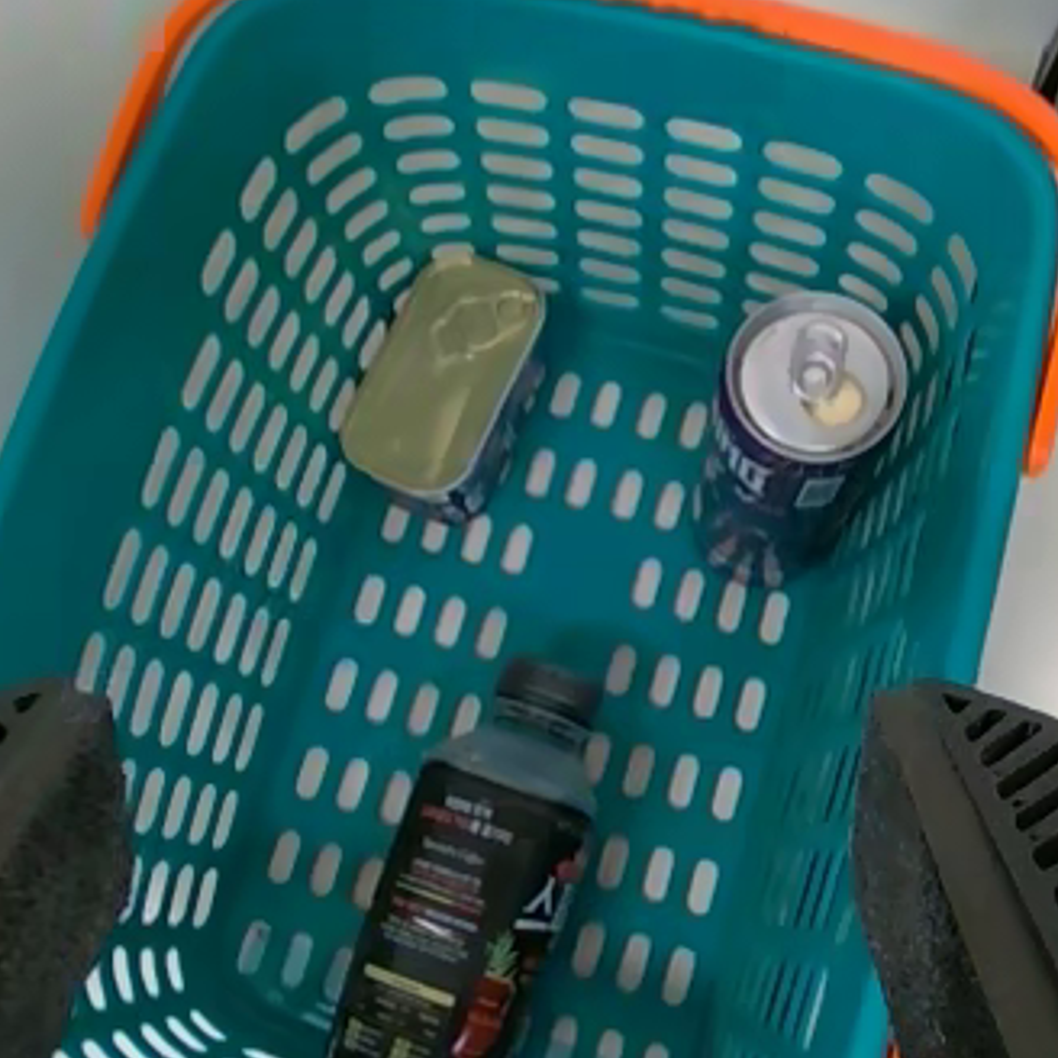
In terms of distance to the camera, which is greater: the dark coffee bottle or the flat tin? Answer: The flat tin
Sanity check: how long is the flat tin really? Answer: 10.2 centimetres
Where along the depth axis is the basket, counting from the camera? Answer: 34.6 centimetres
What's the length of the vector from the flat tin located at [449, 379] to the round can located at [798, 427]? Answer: 17.1 centimetres
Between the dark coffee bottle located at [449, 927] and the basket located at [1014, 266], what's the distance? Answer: 27.2 centimetres
